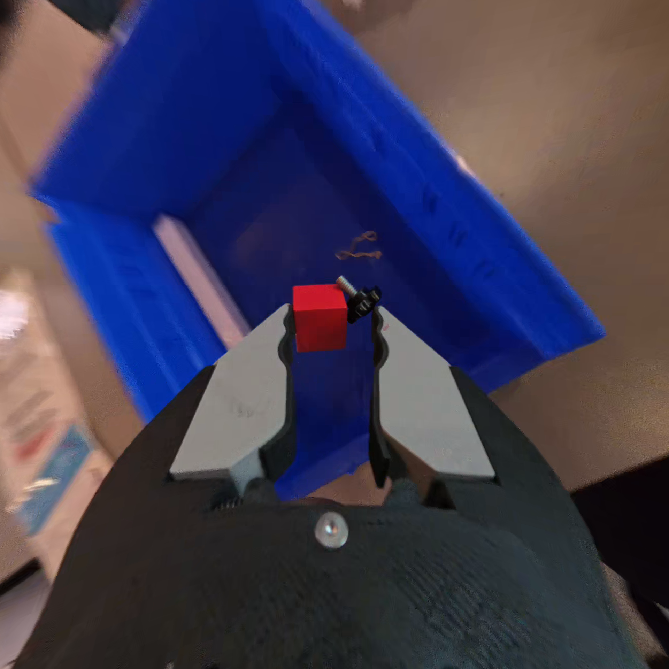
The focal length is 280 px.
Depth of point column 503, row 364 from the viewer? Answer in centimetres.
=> 15.2 centimetres
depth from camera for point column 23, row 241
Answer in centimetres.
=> 37.4 centimetres
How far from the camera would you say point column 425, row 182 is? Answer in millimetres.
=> 138 millimetres
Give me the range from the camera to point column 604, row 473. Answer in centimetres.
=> 18.2 centimetres
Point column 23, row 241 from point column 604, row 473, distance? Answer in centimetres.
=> 65.6 centimetres
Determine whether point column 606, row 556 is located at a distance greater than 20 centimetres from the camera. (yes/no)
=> yes
